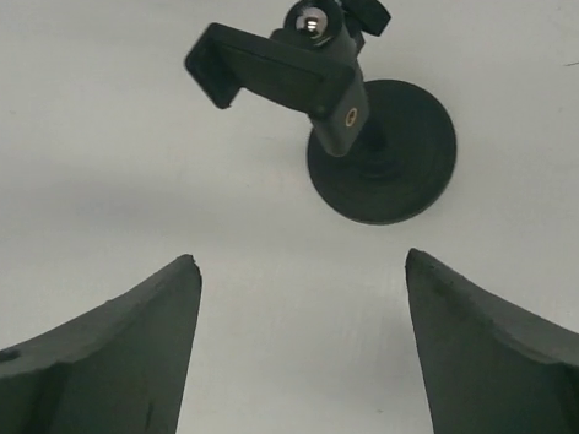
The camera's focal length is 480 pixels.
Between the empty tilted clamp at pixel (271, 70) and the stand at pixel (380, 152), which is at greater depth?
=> stand
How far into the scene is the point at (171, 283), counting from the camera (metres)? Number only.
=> 0.118
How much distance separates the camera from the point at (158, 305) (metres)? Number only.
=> 0.108
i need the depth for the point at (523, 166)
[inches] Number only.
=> 12.8
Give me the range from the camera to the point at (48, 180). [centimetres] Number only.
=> 46.9
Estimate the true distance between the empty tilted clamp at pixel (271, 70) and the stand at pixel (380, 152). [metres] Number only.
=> 0.168
